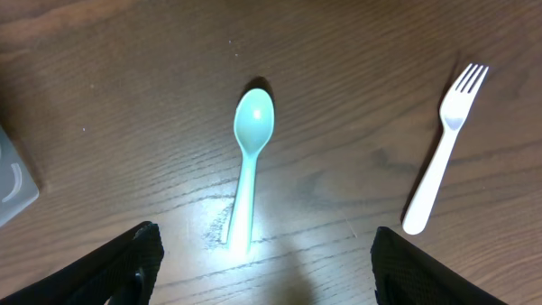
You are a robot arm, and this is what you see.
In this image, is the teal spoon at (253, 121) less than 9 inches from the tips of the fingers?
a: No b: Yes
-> b
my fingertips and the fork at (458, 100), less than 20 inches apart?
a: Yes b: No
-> a
